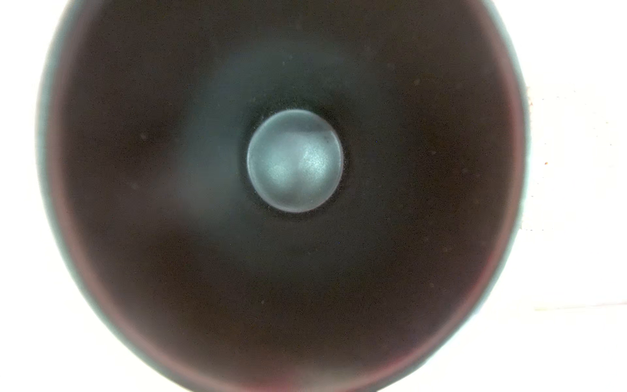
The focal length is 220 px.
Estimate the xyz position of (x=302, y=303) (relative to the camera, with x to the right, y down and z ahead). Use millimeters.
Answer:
(-2, 40, 84)

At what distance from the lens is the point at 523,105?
0.200ft

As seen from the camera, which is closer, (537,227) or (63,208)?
(63,208)

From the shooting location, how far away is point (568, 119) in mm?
167

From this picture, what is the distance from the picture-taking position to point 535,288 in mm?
188

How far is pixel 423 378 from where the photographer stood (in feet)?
0.63

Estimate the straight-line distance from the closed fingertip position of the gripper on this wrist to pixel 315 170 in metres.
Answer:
0.08

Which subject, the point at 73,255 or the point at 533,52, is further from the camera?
the point at 533,52

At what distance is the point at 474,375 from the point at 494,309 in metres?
0.06

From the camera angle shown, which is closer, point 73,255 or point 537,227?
point 73,255

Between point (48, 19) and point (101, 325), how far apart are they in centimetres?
20.0

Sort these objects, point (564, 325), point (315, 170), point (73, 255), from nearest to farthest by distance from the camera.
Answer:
point (73, 255)
point (315, 170)
point (564, 325)

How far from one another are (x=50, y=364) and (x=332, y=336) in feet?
0.81

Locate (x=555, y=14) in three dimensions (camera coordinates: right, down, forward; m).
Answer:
(0.175, -0.117, 0.155)

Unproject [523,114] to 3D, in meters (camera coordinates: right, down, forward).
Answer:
(0.060, -0.020, 0.061)

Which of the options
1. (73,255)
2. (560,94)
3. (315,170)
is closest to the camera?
(73,255)

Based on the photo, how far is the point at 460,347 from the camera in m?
0.19

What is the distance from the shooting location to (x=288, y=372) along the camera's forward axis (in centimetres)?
6.0

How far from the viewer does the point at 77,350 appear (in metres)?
0.17

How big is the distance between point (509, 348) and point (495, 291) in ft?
0.17

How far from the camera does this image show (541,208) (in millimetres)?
176

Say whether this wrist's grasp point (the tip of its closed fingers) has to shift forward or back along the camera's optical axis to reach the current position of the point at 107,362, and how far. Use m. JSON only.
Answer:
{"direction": "forward", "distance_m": 0.080}

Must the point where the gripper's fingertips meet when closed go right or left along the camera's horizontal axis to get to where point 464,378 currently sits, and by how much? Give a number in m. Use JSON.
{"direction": "right", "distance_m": 0.139}

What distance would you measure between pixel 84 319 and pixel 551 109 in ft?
1.26

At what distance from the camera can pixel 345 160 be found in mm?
137

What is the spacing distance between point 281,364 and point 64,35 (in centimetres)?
9.3

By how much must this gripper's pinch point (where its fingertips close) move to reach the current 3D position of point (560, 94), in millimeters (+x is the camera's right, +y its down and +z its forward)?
(189, -118, 69)
